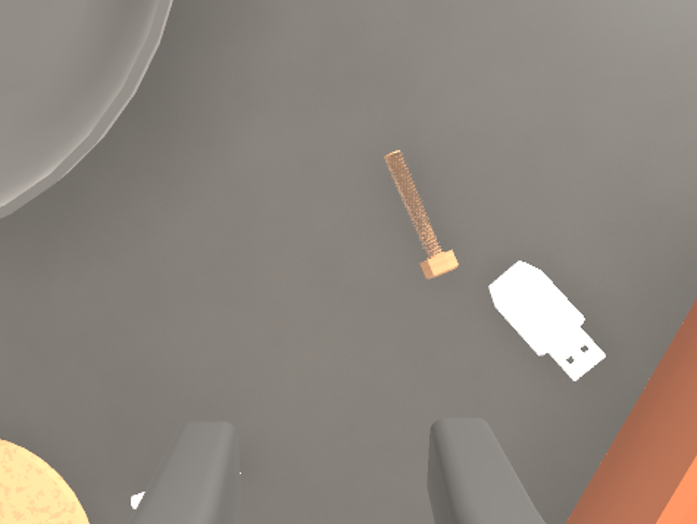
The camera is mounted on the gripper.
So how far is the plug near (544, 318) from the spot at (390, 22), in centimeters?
Best guess: 10.4 cm.
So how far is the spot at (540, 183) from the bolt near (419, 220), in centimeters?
Best guess: 3.9 cm.
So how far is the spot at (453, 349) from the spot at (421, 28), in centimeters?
Best guess: 10.2 cm.
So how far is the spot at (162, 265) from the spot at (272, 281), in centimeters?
Best guess: 3.9 cm.
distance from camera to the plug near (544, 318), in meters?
0.185 m from the camera.
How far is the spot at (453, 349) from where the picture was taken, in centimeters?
Roughly 19.7 cm from the viewpoint.
